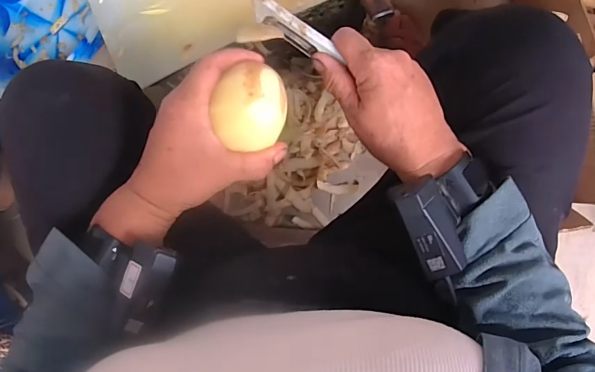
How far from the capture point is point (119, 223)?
0.955ft

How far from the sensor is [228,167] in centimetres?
30.4

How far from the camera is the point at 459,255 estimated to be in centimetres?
27.0

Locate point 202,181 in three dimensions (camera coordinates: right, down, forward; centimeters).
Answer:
(-6.8, -0.4, 29.9)

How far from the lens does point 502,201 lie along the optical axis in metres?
0.281

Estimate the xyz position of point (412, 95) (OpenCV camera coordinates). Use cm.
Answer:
(8.3, -6.5, 29.5)

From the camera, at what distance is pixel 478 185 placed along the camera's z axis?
0.929ft

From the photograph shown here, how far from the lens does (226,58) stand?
0.303m

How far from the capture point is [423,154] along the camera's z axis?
0.294m

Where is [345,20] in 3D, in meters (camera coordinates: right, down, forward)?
(0.090, -0.289, 0.704)

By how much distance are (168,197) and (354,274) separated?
0.482ft

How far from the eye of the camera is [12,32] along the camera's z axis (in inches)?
30.41

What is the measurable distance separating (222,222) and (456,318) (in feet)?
0.744

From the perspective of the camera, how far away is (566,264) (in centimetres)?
79.7
